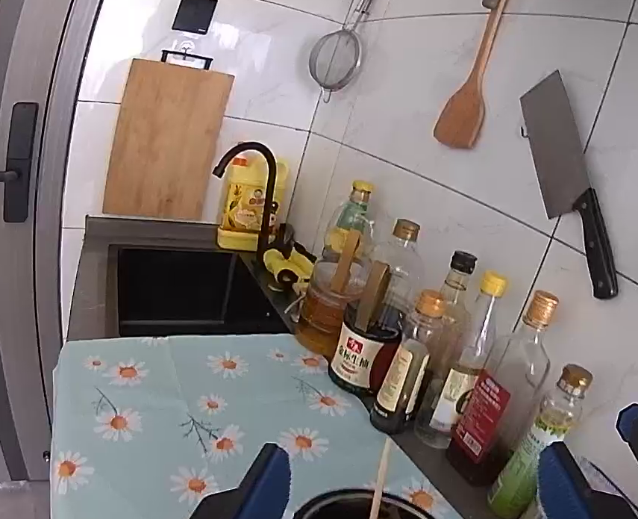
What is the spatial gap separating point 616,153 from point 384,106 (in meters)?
0.51

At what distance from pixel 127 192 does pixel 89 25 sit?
0.41 metres

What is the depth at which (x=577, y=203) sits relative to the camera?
456 mm

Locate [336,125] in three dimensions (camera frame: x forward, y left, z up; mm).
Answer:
(1045, -30, 313)

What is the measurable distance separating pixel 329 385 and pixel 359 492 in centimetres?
40.0

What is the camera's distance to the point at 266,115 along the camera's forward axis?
111.7 cm

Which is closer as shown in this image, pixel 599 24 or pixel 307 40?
pixel 599 24

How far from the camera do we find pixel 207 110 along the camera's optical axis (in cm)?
103.4

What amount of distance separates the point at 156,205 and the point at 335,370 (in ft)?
2.13

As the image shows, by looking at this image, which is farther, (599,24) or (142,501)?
(599,24)

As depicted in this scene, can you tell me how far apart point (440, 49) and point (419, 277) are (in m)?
0.41

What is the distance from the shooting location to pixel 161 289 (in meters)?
1.07

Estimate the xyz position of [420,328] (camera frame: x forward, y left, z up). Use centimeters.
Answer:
(55.4, -12.5, -8.5)

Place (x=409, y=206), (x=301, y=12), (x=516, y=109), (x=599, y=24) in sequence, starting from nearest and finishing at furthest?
(x=599, y=24) → (x=516, y=109) → (x=409, y=206) → (x=301, y=12)

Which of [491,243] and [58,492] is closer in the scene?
[58,492]

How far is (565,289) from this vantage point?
0.48m

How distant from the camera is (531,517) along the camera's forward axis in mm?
384

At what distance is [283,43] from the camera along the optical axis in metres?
1.05

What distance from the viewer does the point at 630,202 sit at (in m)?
0.41

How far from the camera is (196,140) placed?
105.3cm

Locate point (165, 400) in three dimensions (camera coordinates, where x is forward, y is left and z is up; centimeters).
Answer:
(55.0, 20.3, -17.0)

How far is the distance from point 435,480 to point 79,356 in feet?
1.69

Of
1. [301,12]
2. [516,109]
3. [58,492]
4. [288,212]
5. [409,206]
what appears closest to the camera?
[58,492]
